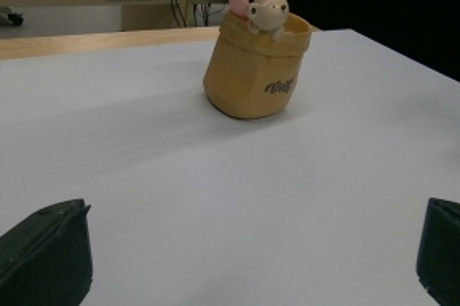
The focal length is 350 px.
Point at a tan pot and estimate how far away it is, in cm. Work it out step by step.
Location: (253, 67)
Edge pixels: (215, 49), (295, 75)
Span in the image = √((295 - 215)² + (75 - 49)²) = 84 px
Physical span ≈ 7.2 cm
Depth = focal length × physical span / span in the image = 350 × 7.2 / 84 = 30.0 cm
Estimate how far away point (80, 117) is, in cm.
26.9
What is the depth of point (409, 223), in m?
0.249
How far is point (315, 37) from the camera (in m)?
0.544
